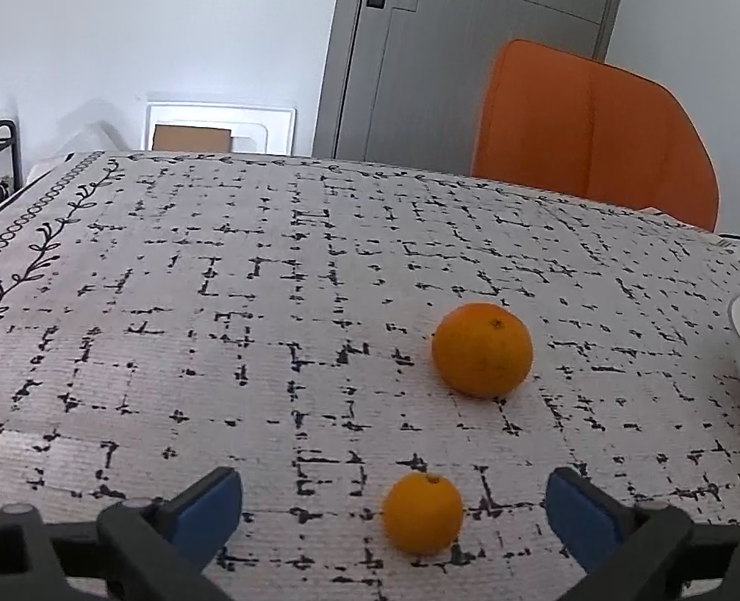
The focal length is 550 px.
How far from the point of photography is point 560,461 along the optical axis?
0.20 m

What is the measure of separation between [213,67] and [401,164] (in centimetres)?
66.6

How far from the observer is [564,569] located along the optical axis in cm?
15.4

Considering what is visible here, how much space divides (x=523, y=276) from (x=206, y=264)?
188 millimetres

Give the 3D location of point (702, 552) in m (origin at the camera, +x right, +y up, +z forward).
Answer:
(0.058, -0.043, 0.075)

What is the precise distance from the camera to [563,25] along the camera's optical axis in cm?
152.6

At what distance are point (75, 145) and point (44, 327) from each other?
1.43 metres

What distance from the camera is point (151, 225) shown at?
320mm

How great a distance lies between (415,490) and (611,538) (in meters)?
0.07

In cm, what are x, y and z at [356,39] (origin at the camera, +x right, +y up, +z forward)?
(-4.9, 77.9, 149.8)

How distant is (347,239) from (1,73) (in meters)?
1.72

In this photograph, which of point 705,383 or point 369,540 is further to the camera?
point 705,383

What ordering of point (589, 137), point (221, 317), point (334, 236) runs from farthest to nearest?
point (589, 137), point (334, 236), point (221, 317)

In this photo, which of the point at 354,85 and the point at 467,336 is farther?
the point at 354,85

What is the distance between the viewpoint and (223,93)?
1.54 m

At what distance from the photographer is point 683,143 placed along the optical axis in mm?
781

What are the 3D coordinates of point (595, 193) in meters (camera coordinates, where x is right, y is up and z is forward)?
(0.356, 0.176, 0.810)

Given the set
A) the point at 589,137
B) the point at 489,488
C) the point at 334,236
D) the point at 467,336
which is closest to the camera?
the point at 489,488

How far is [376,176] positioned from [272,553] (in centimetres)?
36.5

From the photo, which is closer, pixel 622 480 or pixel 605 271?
pixel 622 480

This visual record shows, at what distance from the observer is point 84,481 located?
154mm

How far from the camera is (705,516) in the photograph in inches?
7.05

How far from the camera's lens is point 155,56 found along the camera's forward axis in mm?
1448
